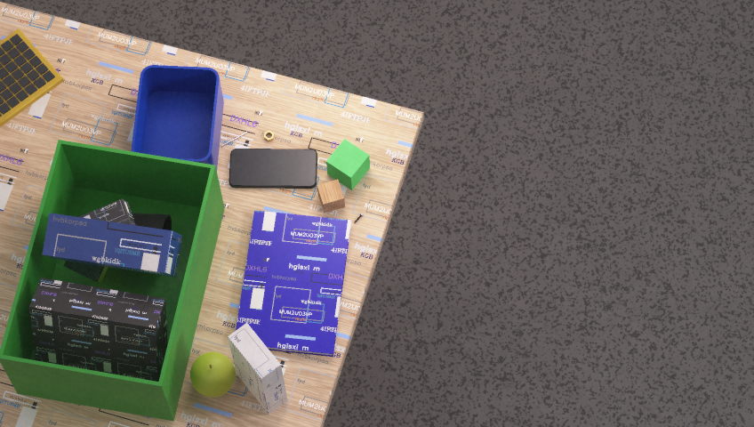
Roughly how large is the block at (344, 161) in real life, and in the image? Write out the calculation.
True size: about 6.5 cm
Edges: (332, 154), (364, 175)
Size in pixels = sqrt((364 - 332)^2 + (175 - 154)^2) = 38 px
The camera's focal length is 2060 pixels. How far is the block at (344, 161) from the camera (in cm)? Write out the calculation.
Depth = focal length * true size / size in pixels = 2060 * 6.5 / 38 = 352.4 cm
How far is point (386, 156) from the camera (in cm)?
349.1
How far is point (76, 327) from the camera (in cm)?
321.9
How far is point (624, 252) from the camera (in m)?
4.094
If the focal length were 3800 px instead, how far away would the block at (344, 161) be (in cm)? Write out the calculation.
Depth = focal length * true size / size in pixels = 3800 * 6.5 / 38 = 650.0 cm
